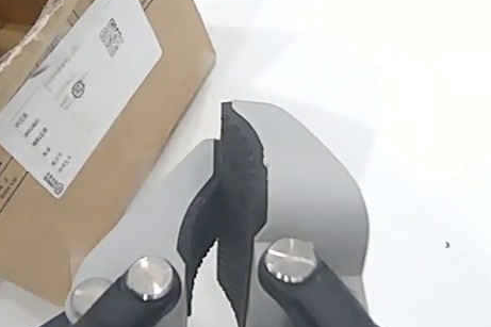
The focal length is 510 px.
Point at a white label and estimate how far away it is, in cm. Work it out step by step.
Pixel: (87, 79)
Endpoints: (22, 165), (144, 11)
Span in pixels = √((144 − 22)² + (165 − 11)²) = 196 px
Actual span ≈ 12.1 cm
Distance from the camera = focal length × actual span ÷ span in pixels = 510 × 12.1 ÷ 196 = 31.5 cm
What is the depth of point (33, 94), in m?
0.269
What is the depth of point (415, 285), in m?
0.303
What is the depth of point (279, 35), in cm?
43.8
